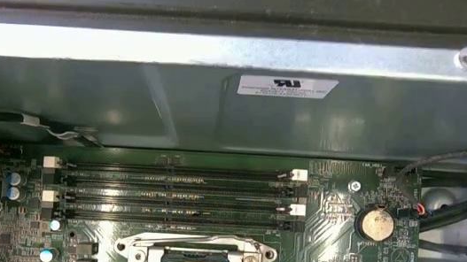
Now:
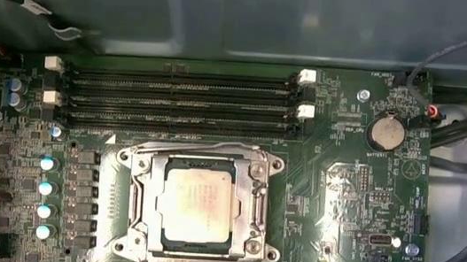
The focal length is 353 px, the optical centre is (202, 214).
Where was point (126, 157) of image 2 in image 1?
[123, 247]
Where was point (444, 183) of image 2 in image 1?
out of view
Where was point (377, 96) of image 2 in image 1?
[368, 186]
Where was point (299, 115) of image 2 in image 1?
[292, 213]
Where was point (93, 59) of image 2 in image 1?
[90, 152]
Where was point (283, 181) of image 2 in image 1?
out of view
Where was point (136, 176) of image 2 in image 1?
out of view
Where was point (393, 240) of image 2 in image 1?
out of view
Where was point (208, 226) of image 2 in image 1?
out of view
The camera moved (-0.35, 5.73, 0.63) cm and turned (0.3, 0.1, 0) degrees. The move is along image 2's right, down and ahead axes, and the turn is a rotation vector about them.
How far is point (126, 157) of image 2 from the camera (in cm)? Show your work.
In image 1: (123, 247)
Lens distortion: small
Corrected for the turn = (123, 247) rotated by (-0.3, -0.1, 0) degrees = (122, 249)
Shift in y = 249 - 157 = 92 px
Pixels from centre = 249 - 214 = 35 px
Depth = (focal length · move down - pixels from centre · move ahead) / shift = (353 · 5.73 - 35 · 0.63) / 92 = (2022.69 - 22.05) / 92 = 2000.64 / 92 = 21.7 cm
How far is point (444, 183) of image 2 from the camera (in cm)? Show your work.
In image 1: out of view, so can't triangulate
Depth by eye ≈ 23.3 cm
